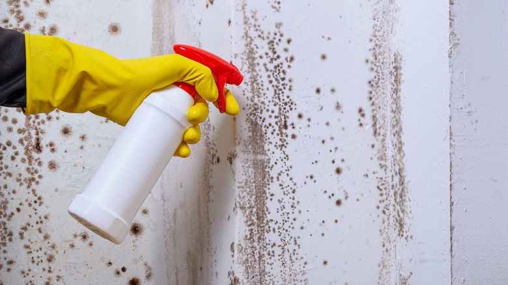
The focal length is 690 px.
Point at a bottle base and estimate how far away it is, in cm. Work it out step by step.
Position in the image: (98, 219)
Edge pixels: (71, 202), (125, 236)
Size in the image = sqrt((125 - 71)^2 + (236 - 202)^2) = 64 px
Physical size ≈ 7.5 cm
Distance = focal length * physical size / size in the image = 690 * 7.5 / 64 = 80.9 cm
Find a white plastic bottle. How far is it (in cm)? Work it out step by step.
Position in the image: (144, 151)
Edge pixels: (90, 228), (215, 56)
Size in the image = sqrt((215 - 90)^2 + (228 - 56)^2) = 213 px
Physical size ≈ 25.7 cm
Distance = focal length * physical size / size in the image = 690 * 25.7 / 213 = 83.3 cm
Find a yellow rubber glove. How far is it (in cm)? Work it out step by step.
Position in the image: (109, 81)
Edge pixels: (27, 71), (236, 102)
Size in the image = sqrt((236 - 27)^2 + (102 - 71)^2) = 211 px
Physical size ≈ 26.3 cm
Distance = focal length * physical size / size in the image = 690 * 26.3 / 211 = 86.0 cm
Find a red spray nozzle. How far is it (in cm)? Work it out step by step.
Position in the image: (216, 68)
Edge pixels: (176, 44), (238, 84)
Size in the image = sqrt((238 - 176)^2 + (84 - 44)^2) = 74 px
Physical size ≈ 9.6 cm
Distance = focal length * physical size / size in the image = 690 * 9.6 / 74 = 89.5 cm
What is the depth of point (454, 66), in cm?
84.2
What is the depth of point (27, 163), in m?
1.153
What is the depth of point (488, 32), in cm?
86.9
